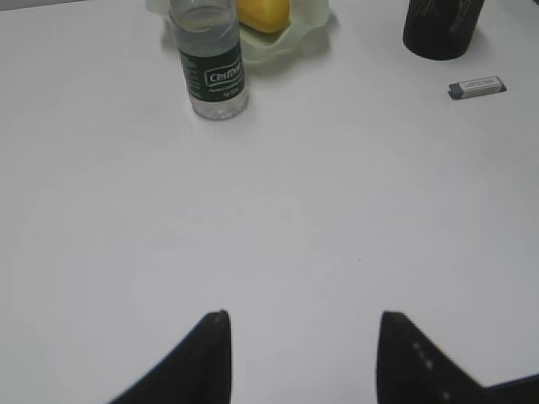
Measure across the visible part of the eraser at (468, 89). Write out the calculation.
Real size ≈ 6.0 cm
Edges: (448, 93), (503, 83)
Apparent size = sqrt((503 - 448)^2 + (93 - 83)^2) = 56 px
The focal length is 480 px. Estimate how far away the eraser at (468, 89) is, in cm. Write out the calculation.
Distance from the camera = focal length * real size / apparent size = 480 * 6.0 / 56 = 51.4 cm
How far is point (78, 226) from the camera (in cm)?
41.4
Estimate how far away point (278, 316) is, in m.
0.365
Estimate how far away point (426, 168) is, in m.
0.454
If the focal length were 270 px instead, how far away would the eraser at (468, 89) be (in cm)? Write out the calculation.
Distance from the camera = focal length * real size / apparent size = 270 * 6.0 / 56 = 28.9 cm
